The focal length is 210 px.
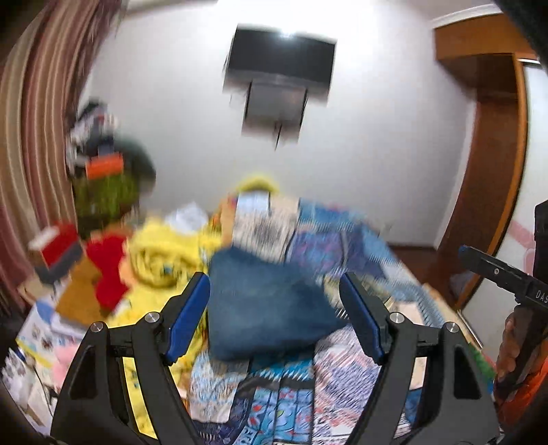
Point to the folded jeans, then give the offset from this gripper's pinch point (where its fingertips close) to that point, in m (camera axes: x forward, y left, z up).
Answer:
[263, 304], offset (0.268, 0.020, -0.132)

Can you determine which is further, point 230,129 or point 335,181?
point 335,181

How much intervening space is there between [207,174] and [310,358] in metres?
1.452

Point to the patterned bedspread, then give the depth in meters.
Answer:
(308, 386), 0.305 meters

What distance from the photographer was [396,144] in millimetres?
1502

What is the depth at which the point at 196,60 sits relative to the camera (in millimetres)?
1112

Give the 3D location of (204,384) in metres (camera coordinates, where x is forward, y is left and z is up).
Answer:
(0.300, 0.135, -0.317)

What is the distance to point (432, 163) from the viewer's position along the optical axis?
158.1 cm

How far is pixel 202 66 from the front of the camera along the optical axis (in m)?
1.144

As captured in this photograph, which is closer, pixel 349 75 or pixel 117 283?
pixel 117 283

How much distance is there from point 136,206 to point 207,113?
3.140 feet

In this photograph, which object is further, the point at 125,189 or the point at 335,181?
the point at 335,181

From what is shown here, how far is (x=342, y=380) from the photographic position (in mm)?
305

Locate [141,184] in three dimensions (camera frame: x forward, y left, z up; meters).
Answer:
(1.490, 1.115, 0.310)

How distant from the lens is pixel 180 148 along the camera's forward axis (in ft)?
4.630

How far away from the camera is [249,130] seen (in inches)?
55.40

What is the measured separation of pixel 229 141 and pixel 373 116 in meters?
1.146

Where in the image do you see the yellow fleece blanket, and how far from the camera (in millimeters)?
(160, 253), 452 millimeters

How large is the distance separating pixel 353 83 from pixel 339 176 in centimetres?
77.5

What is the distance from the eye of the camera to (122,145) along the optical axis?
107.4cm
